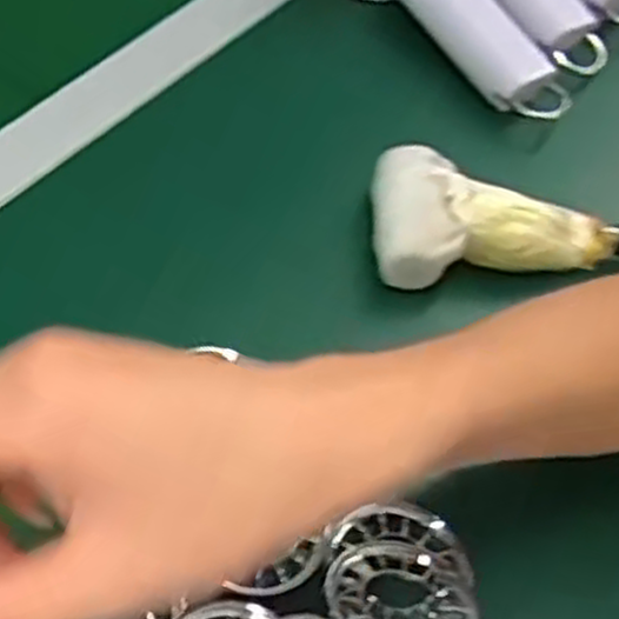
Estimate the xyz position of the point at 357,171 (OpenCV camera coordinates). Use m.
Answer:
(0.029, -0.088, 0.609)

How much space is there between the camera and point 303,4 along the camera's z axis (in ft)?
1.863

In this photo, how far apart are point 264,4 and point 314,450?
42.5cm

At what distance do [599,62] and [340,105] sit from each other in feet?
0.507

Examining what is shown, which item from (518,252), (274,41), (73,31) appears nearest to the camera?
(518,252)

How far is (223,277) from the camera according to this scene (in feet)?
2.139

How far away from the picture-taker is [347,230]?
2.090 feet

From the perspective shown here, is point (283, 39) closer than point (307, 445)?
No

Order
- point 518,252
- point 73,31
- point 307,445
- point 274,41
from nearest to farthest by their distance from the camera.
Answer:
1. point 307,445
2. point 518,252
3. point 274,41
4. point 73,31

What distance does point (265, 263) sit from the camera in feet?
2.119

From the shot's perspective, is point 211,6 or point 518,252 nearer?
point 518,252

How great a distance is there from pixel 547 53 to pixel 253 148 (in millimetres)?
181

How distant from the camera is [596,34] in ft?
1.905

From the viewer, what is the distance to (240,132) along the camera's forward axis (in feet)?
1.884

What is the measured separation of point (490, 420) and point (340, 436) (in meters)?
0.053

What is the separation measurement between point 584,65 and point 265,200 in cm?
20.8

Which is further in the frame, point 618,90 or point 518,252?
point 618,90

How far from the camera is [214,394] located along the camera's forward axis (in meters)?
0.239

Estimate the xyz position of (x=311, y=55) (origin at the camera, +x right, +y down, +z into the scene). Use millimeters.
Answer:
(0, -149, 561)

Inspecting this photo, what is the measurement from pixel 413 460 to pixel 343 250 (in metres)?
0.406

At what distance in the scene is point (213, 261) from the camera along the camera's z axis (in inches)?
25.24

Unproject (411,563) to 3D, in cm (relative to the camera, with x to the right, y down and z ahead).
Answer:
(4.1, 10.3, 37.5)

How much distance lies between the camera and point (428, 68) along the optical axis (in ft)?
1.884
